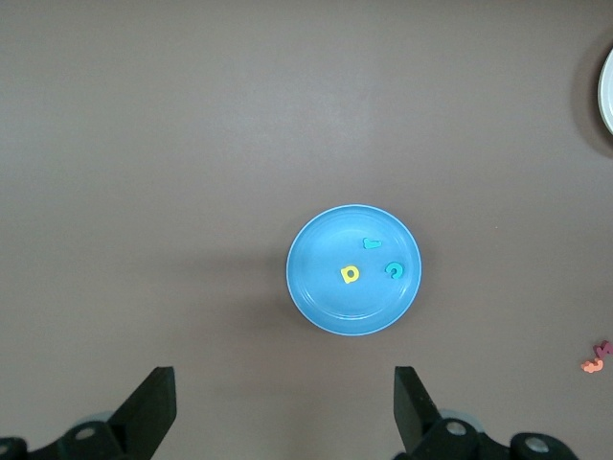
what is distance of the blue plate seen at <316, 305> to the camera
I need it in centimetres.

Its depth is about 56.8 centimetres.

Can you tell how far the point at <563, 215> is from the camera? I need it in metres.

Close to 0.558 metres.

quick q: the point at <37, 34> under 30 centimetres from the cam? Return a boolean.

false

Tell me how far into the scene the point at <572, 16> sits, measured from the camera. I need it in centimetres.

Maybe 51.7 centimetres.

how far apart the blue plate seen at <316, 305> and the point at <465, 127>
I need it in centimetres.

They're about 34.2 centimetres apart.

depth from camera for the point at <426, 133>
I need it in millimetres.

Maybe 539 millimetres.

